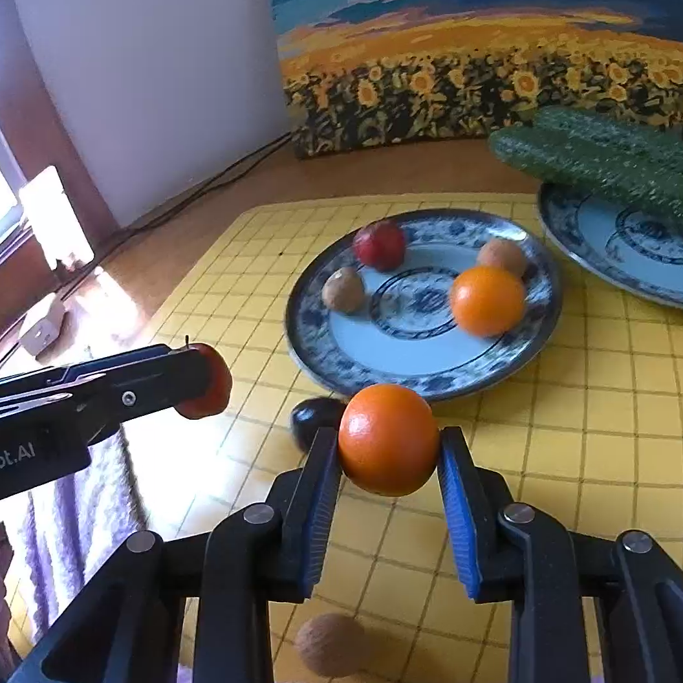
Question: For the small brown fruit at (342, 291) and the orange at (389, 440) to be equally far from the camera by moving only the small brown fruit at (342, 291), should the small brown fruit at (342, 291) go away from the camera or toward the camera?
Answer: Toward the camera.

Question: If a photographer sorted just the wrinkled red fruit at (378, 244) and the orange at (389, 440) into near and far layers, would the orange at (389, 440) go in the foreground or the background?
Answer: The foreground.

